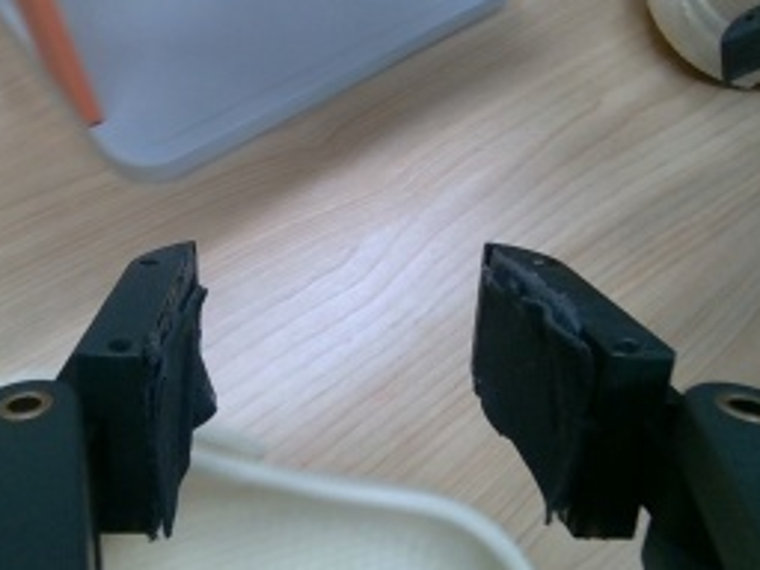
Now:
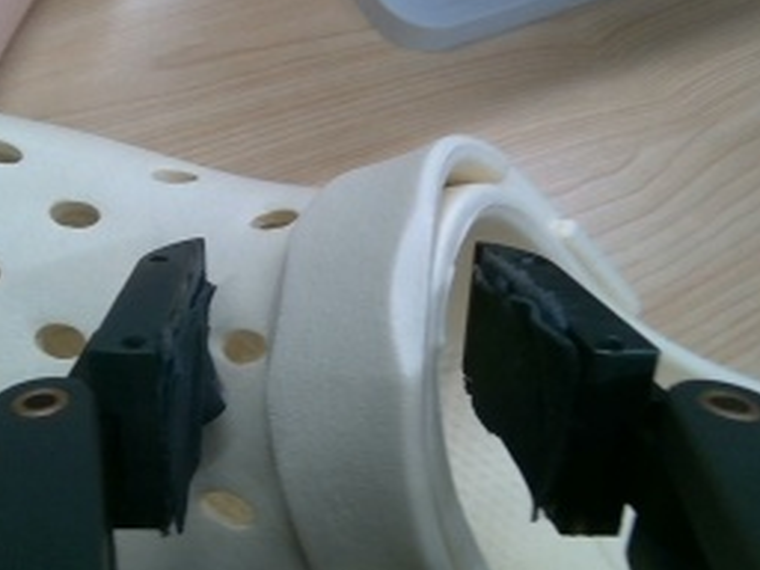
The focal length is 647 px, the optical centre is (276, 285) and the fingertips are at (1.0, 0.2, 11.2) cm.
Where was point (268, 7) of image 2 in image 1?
[8, 165]
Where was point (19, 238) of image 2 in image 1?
out of view
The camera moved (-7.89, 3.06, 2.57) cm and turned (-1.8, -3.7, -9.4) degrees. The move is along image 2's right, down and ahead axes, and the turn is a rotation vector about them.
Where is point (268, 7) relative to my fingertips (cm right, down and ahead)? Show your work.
Same point in image 1: (8, 165)
Lens distortion: small
Without the rotation = (8, 165) rotated by (1.8, 3.7, 9.4) degrees = (78, 109)
Parallax in x = 78 - 268 = -190 px
Pixels from centre = 78 - 276 = -198 px
Depth = (focal length * move right - pixels from centre * move ahead) / parallax = (647 * (-7.89) - (-198) * 2.57) / (-190) = (-5104.83 - (-508.86)) / (-190) = -4595.97 / (-190) = 24.2 cm
Right of the camera = (x - centre x) * depth / focal length = (268 - 276) * 24.2 / 647 = -0.3 cm
Down from the camera = (y - centre y) * depth / focal length = (7 - 285) * 24.2 / 647 = -10.4 cm
From the fingertips = (right, down, depth) - fingertips = (-0.3, -10.4, 24.2) - (1.0, 0.2, 11.2) = (-1.3, -10.6, 13.0) cm
Would closing now pinch that exact spot? no
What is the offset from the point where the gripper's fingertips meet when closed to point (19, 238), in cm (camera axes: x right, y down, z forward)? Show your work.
Same point in image 1: out of view, so can't triangulate
Depth ≈ 11.6 cm
Right of the camera = (x - centre x) * depth / focal length = (19 - 276) * 11.6 / 647 = -4.6 cm
Down from the camera = (y - centre y) * depth / focal length = (238 - 285) * 11.6 / 647 = -0.8 cm
From the fingertips = (right, down, depth) - fingertips = (-4.6, -0.8, 11.6) - (1.0, 0.2, 11.2) = (-5.6, -1.0, 0.4) cm
Would closing now pinch that exact spot? no
